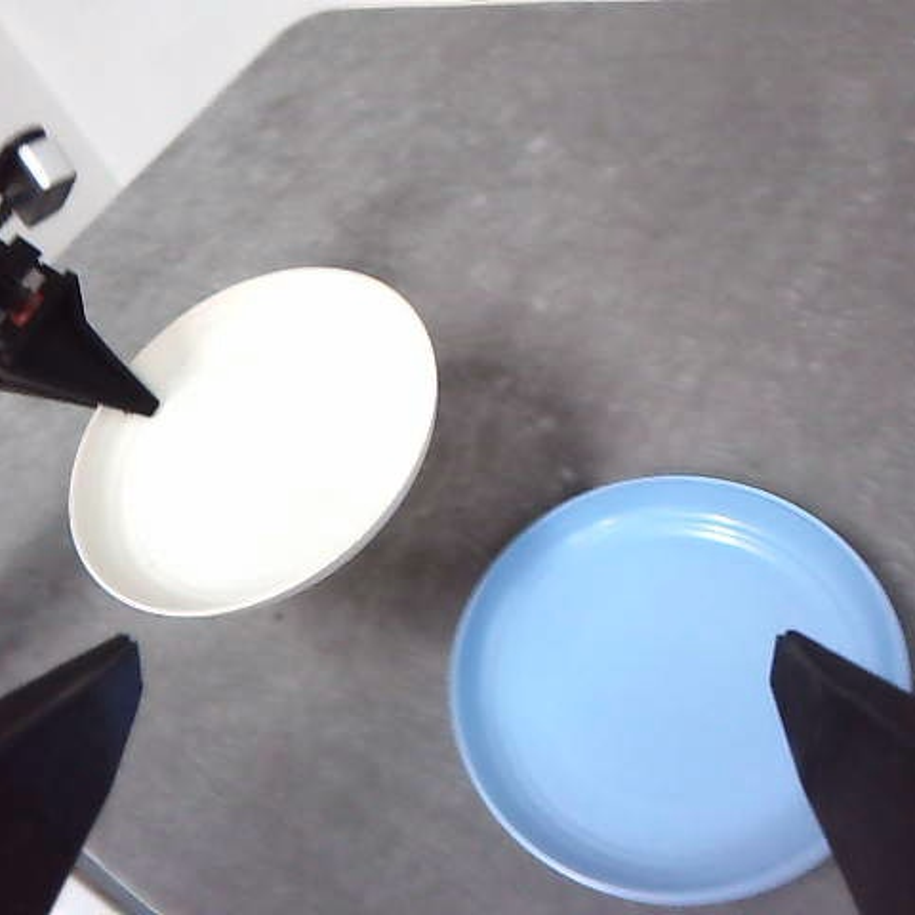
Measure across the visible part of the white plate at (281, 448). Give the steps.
Real span: about 19.3 cm
Opposite edges: (109, 591), (403, 298)
Span in the image = sqrt((403 - 109)^2 + (591 - 298)^2) = 415 px
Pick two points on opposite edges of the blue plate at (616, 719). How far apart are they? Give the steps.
Real span: about 19.6 cm
Opposite edges: (574, 878), (762, 493)
Span in the image = sqrt((762 - 574)^2 + (878 - 493)^2) = 428 px
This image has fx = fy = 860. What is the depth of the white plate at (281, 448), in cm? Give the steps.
Depth = focal length * real span / span in the image = 860 * 19.3 / 415 = 40.0 cm
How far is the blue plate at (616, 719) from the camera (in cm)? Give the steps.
Depth = focal length * real span / span in the image = 860 * 19.6 / 428 = 39.4 cm
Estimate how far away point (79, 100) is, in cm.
133.7
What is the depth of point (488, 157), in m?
0.686
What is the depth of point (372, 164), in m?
0.734
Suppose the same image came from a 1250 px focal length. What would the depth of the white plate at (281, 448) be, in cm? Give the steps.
Depth = focal length * real span / span in the image = 1250 * 19.3 / 415 = 58.1 cm
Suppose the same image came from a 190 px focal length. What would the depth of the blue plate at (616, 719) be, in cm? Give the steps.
Depth = focal length * real span / span in the image = 190 * 19.6 / 428 = 8.7 cm
